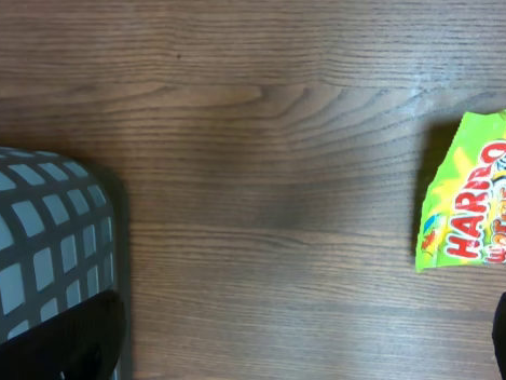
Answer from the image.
1. What's the along-axis gap between the gripper tips and the grey lattice plastic basket located at (x=38, y=233) (cm)?
9.4 cm
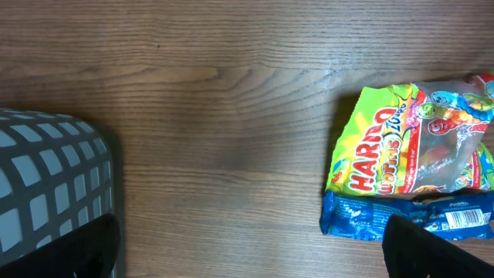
2. What's the along-axis gap between the gripper tips and the grey lattice plastic basket located at (x=57, y=193) (cm)?
8.6 cm
